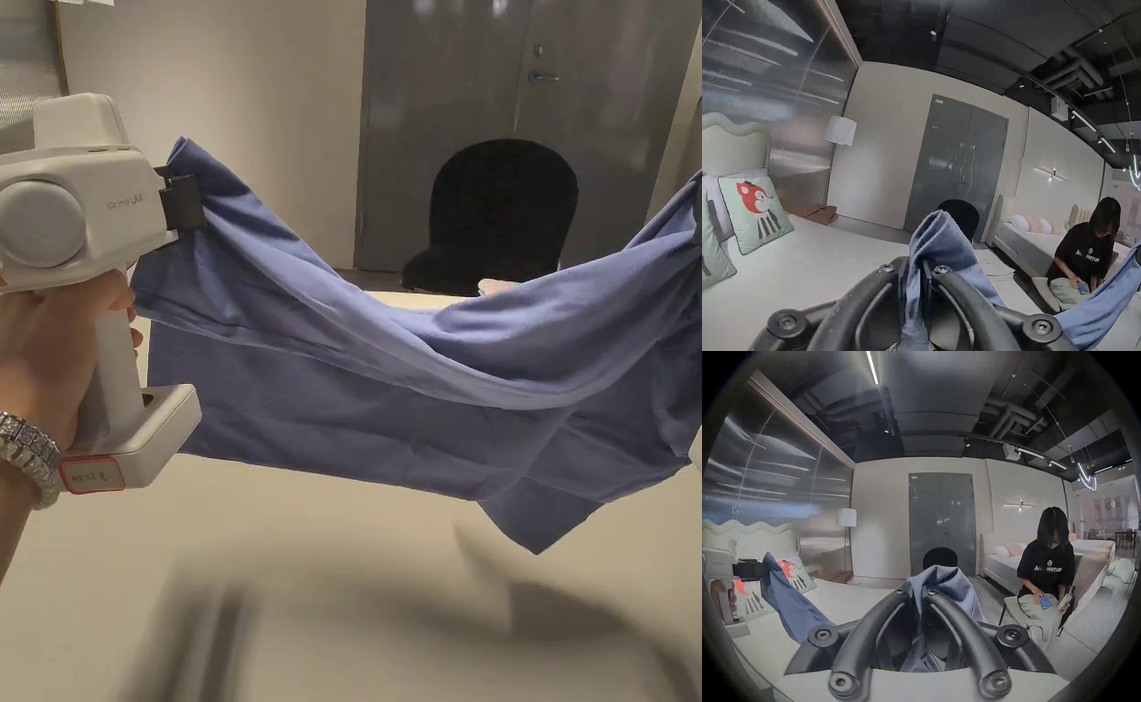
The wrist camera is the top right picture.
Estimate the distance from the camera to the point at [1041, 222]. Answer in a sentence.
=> Looking through the camera, the point at [1041, 222] is about 240cm away.
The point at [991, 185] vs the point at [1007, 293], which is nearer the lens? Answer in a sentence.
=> Comparing how far the point at [991, 185] and the point at [1007, 293] are from the camera, the nearer is the point at [1007, 293].
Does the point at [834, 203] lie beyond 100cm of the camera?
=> yes
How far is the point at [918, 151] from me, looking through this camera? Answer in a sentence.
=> The point at [918, 151] has a depth from the camera of 260cm.
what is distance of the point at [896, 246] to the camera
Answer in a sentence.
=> Judging by eye, the point at [896, 246] is 102cm from the camera.
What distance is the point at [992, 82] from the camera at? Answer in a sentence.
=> The camera depth at the point at [992, 82] is 242cm.
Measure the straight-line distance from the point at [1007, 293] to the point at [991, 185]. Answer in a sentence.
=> The direct distance between the point at [1007, 293] and the point at [991, 185] works out to 228cm.
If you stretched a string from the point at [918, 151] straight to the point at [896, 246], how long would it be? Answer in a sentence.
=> Going straight from the point at [918, 151] to the point at [896, 246] covers 179cm.
